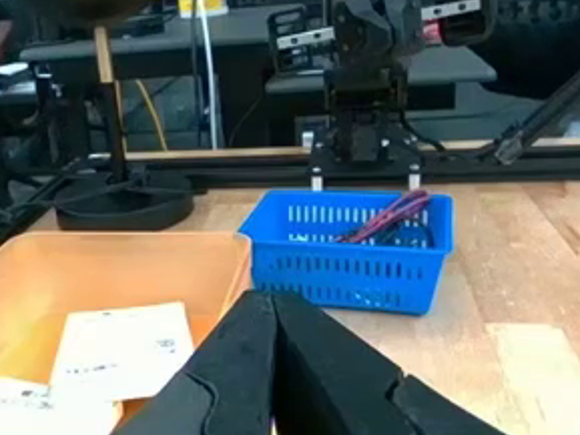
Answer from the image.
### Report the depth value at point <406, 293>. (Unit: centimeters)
about 47.5 centimeters

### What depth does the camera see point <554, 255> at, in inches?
about 22.8 inches

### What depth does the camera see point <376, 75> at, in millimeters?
about 700 millimeters

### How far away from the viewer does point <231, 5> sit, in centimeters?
about 148.0 centimeters

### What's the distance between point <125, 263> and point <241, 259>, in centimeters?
about 10.0 centimeters

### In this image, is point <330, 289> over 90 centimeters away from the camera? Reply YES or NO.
NO

